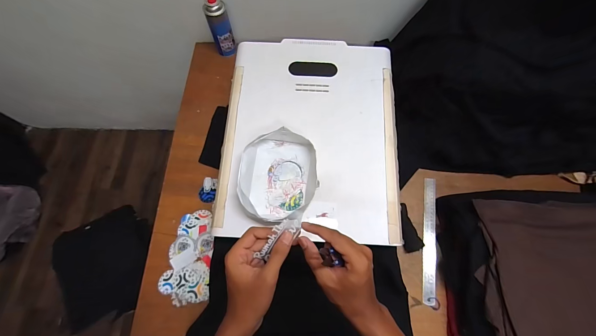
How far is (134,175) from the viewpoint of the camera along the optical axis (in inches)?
64.49

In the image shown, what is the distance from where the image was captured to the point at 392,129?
634mm

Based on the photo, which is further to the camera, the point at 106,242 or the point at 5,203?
the point at 5,203

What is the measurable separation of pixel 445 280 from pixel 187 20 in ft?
7.106

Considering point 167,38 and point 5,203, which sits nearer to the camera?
point 5,203

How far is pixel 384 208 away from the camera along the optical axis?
573 millimetres

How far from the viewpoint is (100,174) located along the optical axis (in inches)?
63.37

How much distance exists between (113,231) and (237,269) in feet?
2.750

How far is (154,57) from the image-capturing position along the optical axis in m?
1.901

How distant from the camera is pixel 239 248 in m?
0.366

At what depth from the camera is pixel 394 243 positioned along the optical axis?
55.0 centimetres

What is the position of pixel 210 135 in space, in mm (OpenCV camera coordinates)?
(-262, -98, 809)

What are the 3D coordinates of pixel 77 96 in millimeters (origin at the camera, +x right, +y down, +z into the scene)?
(-1356, -438, 1649)

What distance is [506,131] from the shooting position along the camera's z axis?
0.628 metres

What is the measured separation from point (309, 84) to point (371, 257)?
459 millimetres

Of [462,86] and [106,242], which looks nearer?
[462,86]

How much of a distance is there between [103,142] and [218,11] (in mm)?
1373

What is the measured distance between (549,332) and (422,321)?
0.823 feet

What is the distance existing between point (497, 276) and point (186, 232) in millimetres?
723

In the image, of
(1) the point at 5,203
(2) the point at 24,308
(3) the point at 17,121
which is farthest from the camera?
(3) the point at 17,121

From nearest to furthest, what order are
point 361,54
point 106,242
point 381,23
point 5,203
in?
1. point 361,54
2. point 381,23
3. point 106,242
4. point 5,203

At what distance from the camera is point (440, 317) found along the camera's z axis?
0.649 metres

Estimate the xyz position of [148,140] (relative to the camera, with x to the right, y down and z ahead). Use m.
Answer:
(-0.963, -0.180, 1.733)
